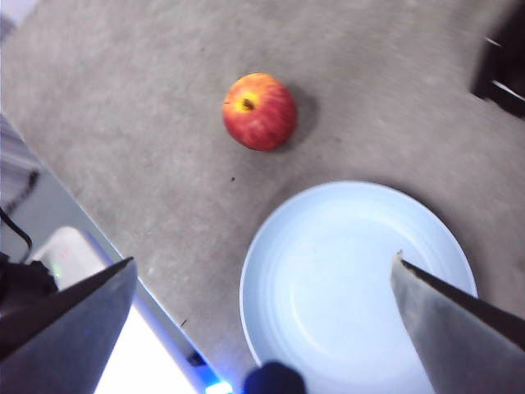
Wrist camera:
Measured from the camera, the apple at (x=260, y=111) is 34.5 cm away.
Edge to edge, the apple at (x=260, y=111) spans 7.4 cm.
